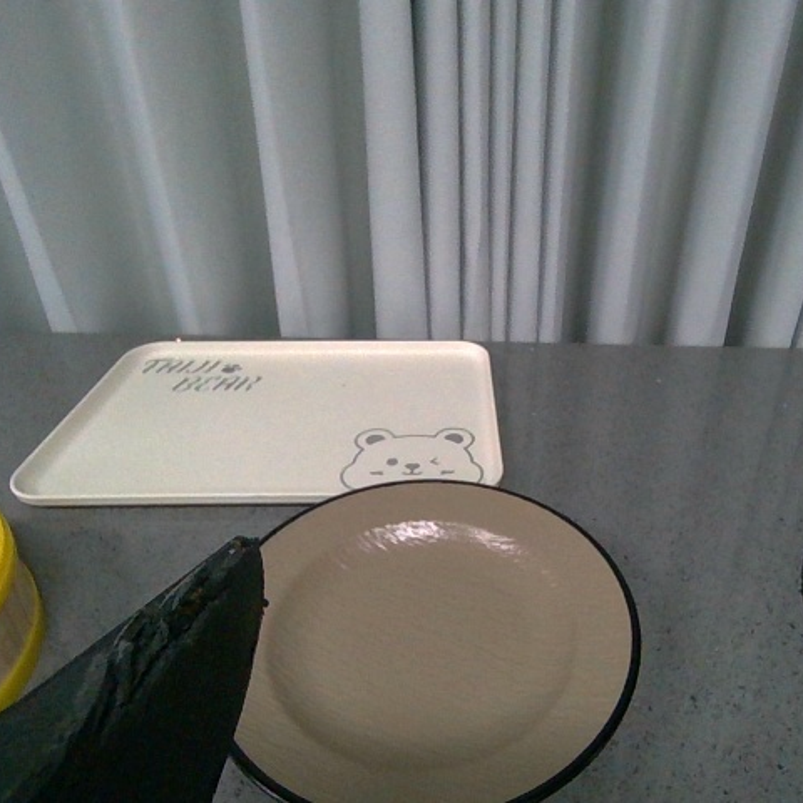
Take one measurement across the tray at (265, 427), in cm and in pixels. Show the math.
True span ≈ 38.2 cm
Edges: (58, 424), (495, 419)
Span in pixels = √((495 − 58)² + (424 − 419)²) = 437 px
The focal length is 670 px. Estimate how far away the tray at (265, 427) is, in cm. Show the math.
Distance = focal length × true span / span in pixels = 670 × 38.2 / 437 = 58.6 cm
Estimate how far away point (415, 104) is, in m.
0.63
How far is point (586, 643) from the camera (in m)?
0.35
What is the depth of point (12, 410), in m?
0.62
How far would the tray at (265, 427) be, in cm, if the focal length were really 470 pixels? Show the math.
Distance = focal length × true span / span in pixels = 470 × 38.2 / 437 = 41.1 cm
